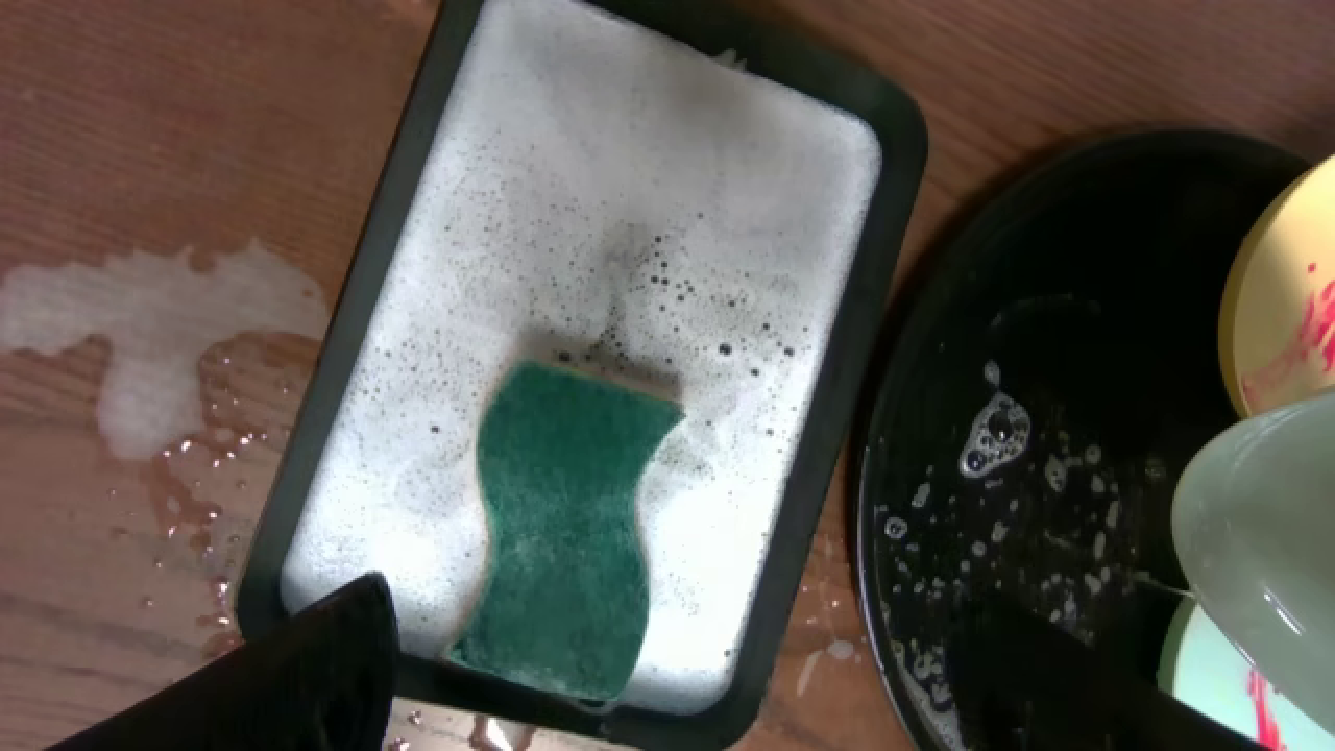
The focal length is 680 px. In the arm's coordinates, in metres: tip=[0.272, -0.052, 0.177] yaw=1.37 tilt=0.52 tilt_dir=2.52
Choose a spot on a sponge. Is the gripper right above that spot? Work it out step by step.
Sponge: at (568, 520)
Where the gripper would land: (568, 473)
Gap right in the image ~ 0.000 m
Gap up in the image ~ -0.017 m
Image right, in the arm's axes = (cos(yaw), sin(yaw)) = (cos(1.37), sin(1.37)) = (0.199, 0.980)
Image up, in the arm's axes = (-sin(yaw), cos(yaw)) = (-0.980, 0.199)
Move = gap right * image right + gap up * image up = 0.000 * (0.199, 0.980) + (-0.017) * (-0.980, 0.199) = (0.017, -0.003) m
Target = tip + move = (0.272, -0.052) + (0.017, -0.003) = (0.289, -0.055) m
Length of the move = sqrt(0.017**2 + (-0.003)**2) = 0.017 m
Lined up (within 0.02 m)? 0.017 < 0.02, so yes
